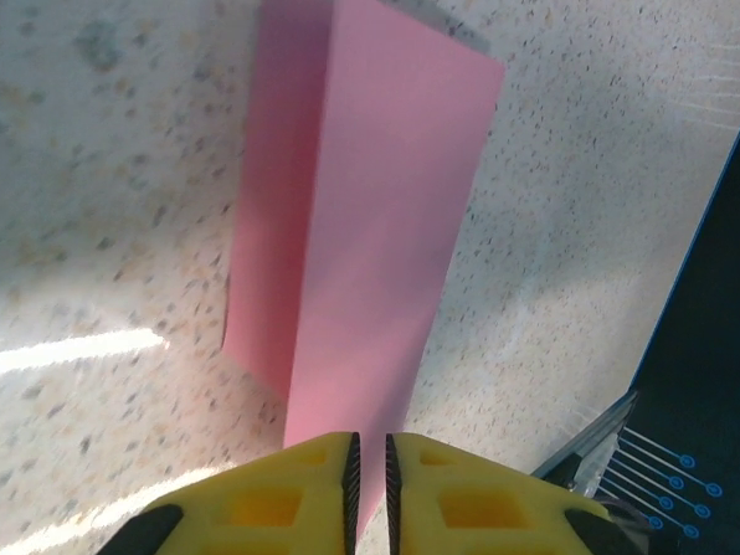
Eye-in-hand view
measured depth of the spot at [55, 302] (cm)	10
the spot at [72, 186] → the spot at [157, 240] length (cm)	2
the spot at [730, 154] distance from lens (cm)	55
